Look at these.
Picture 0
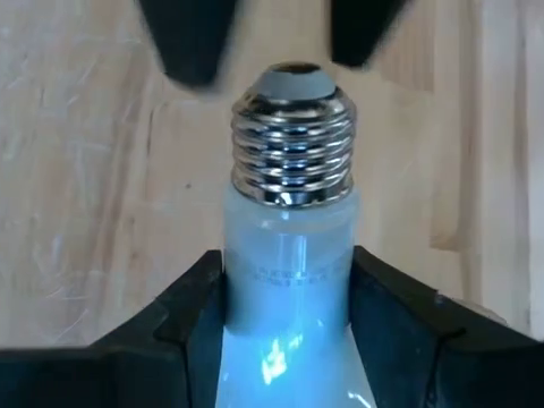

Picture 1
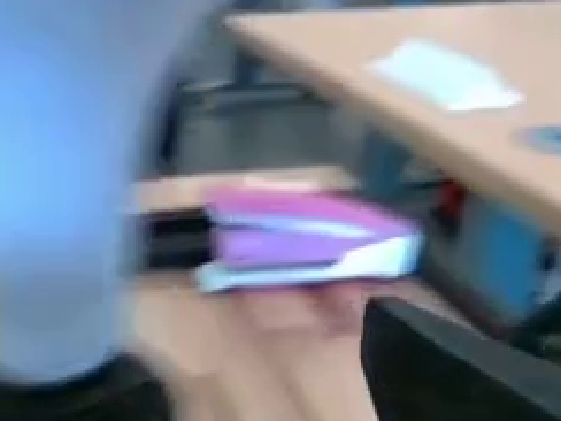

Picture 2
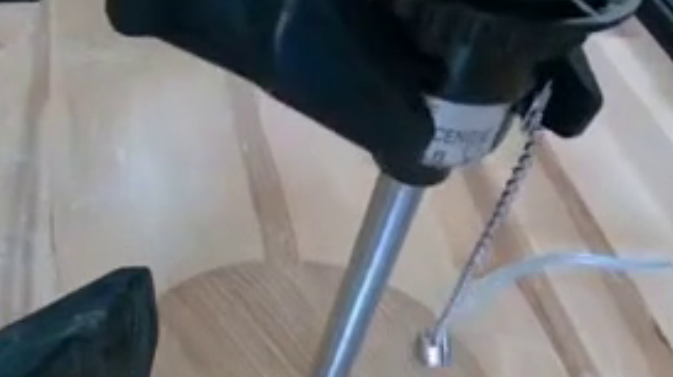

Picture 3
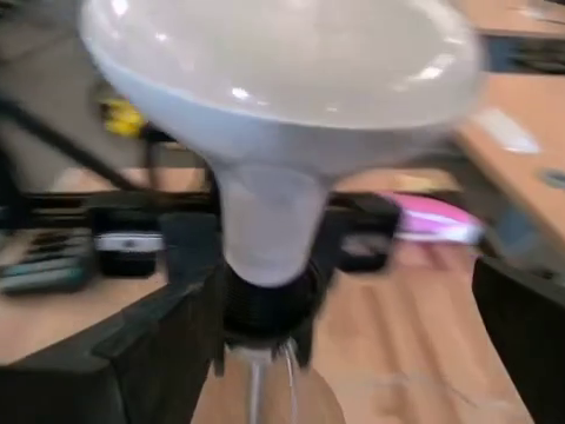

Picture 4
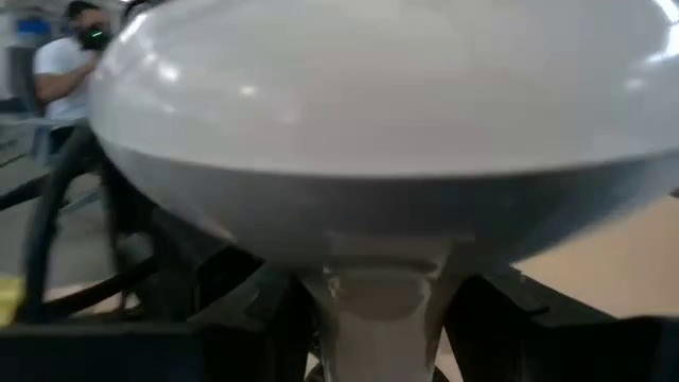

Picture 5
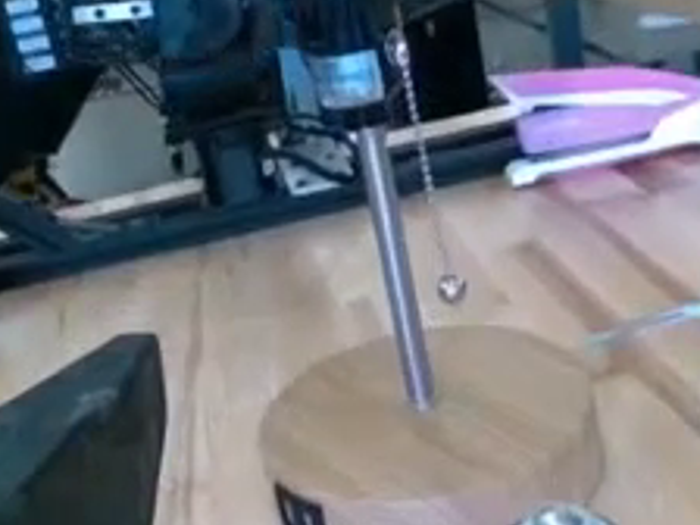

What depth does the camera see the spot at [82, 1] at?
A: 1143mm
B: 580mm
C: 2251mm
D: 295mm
B

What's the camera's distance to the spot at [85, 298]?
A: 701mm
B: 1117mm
A

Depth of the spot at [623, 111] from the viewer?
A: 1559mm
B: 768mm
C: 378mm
B

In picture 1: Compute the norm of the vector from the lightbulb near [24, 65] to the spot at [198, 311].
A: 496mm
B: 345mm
A

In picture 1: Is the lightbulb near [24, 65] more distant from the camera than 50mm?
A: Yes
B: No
A

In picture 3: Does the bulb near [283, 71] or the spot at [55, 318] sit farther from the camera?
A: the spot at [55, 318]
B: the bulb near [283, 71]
A

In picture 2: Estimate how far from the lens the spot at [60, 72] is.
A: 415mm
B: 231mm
A

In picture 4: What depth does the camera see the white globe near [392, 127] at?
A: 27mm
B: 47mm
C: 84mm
B

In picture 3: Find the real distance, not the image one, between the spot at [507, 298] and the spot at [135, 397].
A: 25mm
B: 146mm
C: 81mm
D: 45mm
C

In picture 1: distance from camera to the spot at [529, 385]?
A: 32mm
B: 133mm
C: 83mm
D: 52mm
C

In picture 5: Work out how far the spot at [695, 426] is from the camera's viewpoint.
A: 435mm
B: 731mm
A

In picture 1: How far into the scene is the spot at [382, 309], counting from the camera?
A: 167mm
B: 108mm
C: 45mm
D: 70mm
B

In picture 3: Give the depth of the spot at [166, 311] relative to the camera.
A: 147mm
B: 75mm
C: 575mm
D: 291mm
B

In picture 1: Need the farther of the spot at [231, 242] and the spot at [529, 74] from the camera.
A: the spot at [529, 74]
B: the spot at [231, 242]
A

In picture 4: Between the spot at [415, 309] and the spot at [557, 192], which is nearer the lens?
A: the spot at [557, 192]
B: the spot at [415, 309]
A

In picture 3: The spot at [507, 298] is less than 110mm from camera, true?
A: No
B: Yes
B

